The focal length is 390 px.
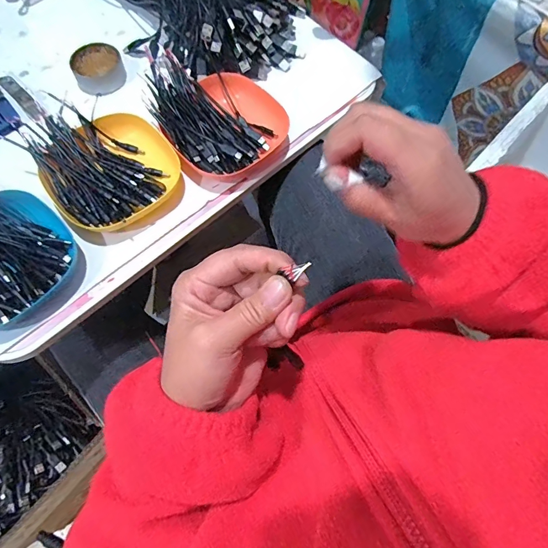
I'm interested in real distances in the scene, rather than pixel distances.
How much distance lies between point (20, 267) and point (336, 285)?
1.145ft

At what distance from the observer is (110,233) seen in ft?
1.413

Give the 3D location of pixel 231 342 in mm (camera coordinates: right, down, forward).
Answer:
(-24, 39, 223)

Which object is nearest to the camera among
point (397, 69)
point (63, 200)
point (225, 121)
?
point (63, 200)

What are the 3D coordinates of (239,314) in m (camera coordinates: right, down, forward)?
(-0.020, 0.023, 0.224)

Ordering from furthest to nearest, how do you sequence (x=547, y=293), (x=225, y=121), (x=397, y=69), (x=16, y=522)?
(x=397, y=69), (x=16, y=522), (x=225, y=121), (x=547, y=293)

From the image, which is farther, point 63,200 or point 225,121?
point 225,121

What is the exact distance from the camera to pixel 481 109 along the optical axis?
0.759m

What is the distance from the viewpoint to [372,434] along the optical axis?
24.6 centimetres

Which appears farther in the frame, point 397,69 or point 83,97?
point 397,69

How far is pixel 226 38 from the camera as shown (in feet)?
1.594

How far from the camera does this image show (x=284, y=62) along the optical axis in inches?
20.96

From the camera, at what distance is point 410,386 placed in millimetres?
277

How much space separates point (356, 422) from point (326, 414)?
0.029 meters

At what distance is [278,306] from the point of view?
0.222 m

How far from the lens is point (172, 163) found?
47.1 cm

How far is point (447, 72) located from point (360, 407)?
2.396 ft

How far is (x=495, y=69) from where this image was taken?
0.685m

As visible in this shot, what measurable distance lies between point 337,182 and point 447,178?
0.221 feet

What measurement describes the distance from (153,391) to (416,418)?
16.6cm

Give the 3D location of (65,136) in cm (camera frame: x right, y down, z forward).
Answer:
(-23.5, -15.6, 44.0)

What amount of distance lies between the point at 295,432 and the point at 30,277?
0.974 feet

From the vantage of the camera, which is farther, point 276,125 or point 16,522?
point 16,522
